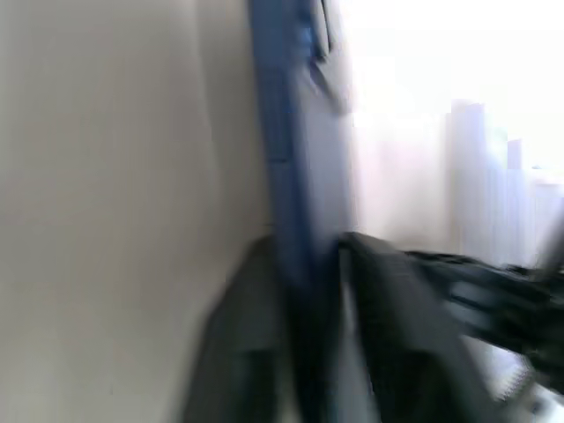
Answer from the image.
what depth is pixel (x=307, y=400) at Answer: The camera is 0.074 m from pixel (x=307, y=400).
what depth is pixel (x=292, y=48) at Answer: The camera is 0.072 m from pixel (x=292, y=48).
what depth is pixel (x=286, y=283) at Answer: The camera is 0.071 m from pixel (x=286, y=283).
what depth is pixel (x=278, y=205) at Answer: The camera is 0.073 m from pixel (x=278, y=205).
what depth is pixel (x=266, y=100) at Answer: The camera is 0.071 m from pixel (x=266, y=100).
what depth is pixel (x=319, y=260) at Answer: The camera is 0.078 m from pixel (x=319, y=260).
